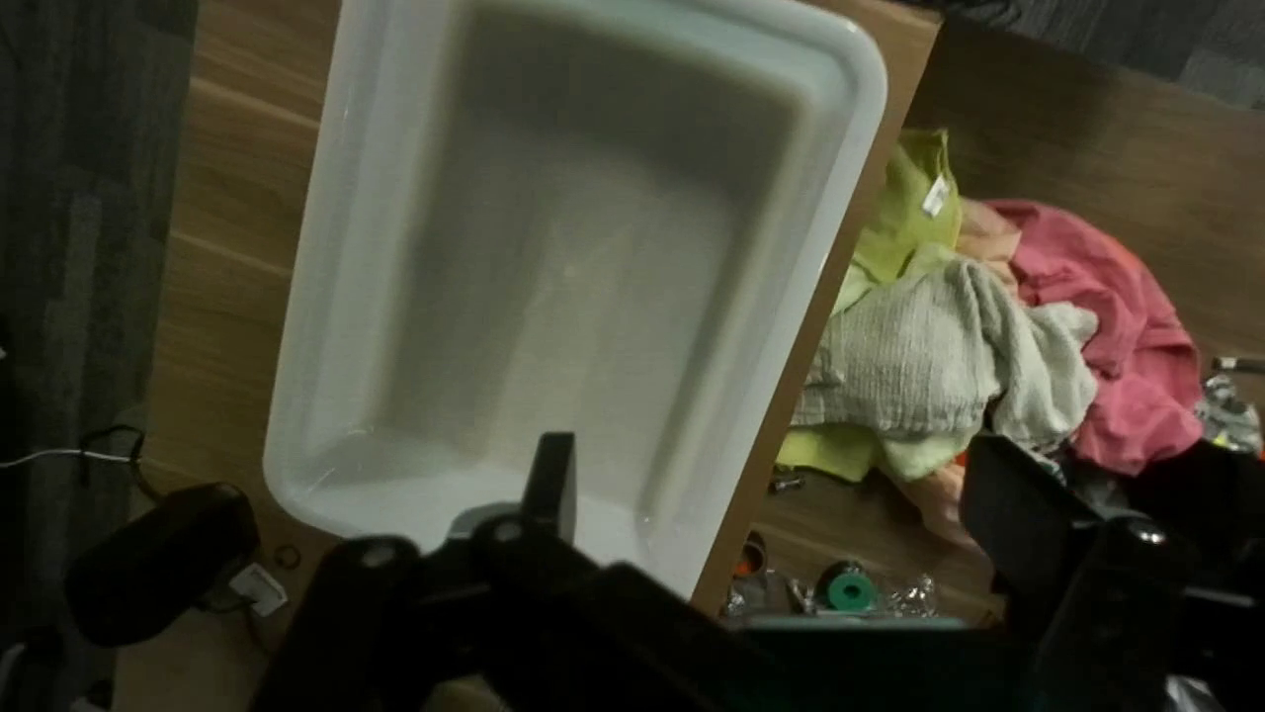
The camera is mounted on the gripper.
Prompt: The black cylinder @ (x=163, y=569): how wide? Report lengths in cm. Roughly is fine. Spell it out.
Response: twelve centimetres

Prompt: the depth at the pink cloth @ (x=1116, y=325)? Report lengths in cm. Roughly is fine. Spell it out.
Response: sixty-seven centimetres

